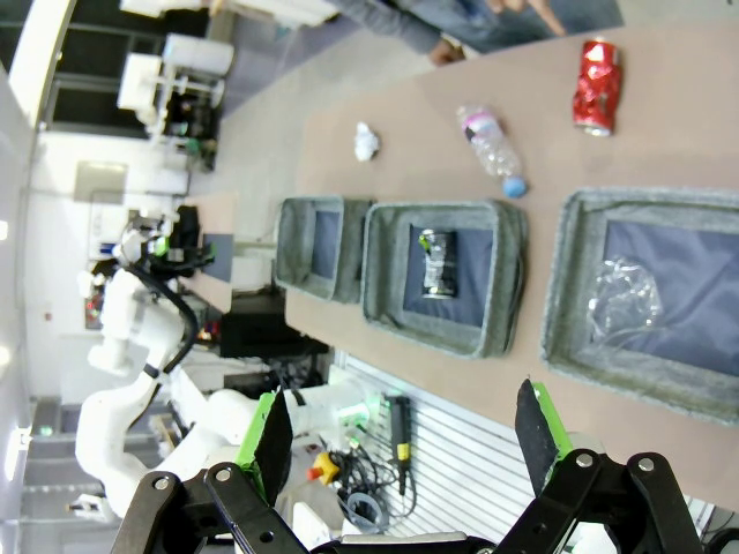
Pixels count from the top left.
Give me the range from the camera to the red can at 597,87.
Around 43.8 centimetres
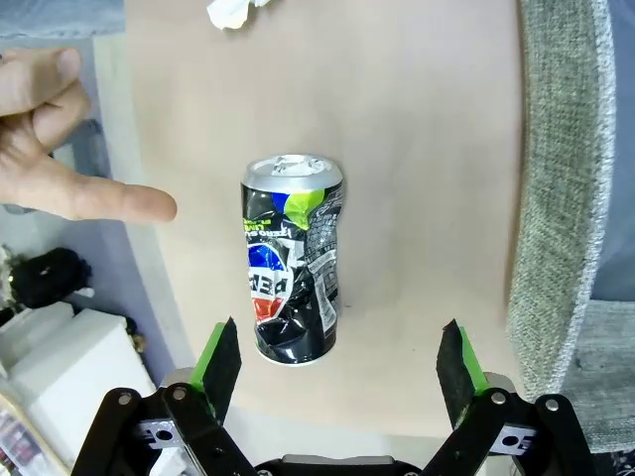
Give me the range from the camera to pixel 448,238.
Around 19.7 centimetres
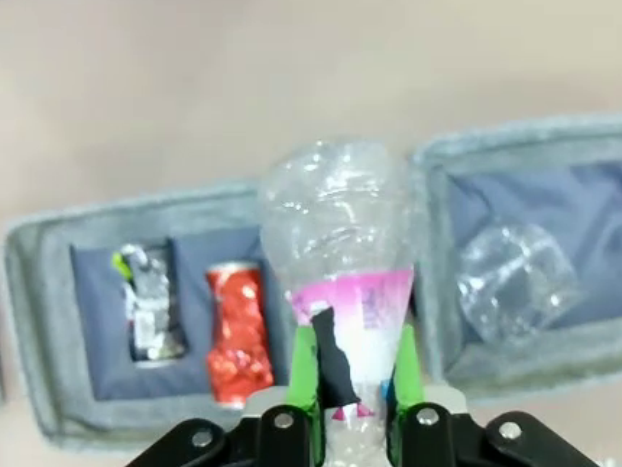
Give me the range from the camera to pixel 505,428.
Around 10.2 centimetres
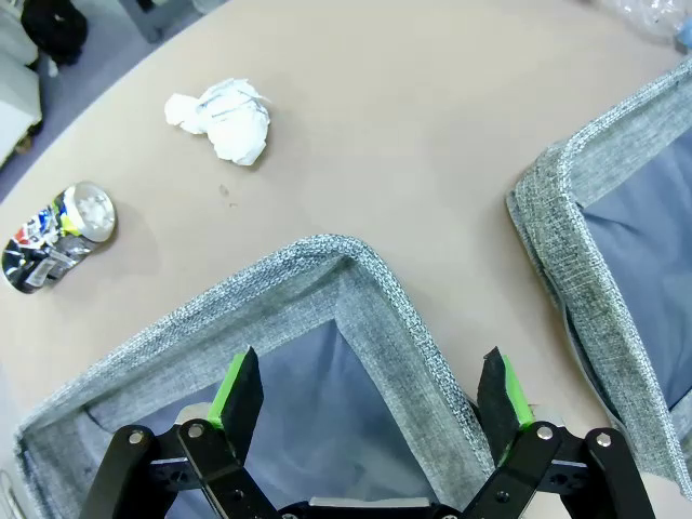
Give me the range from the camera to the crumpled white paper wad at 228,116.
Around 22.9 centimetres
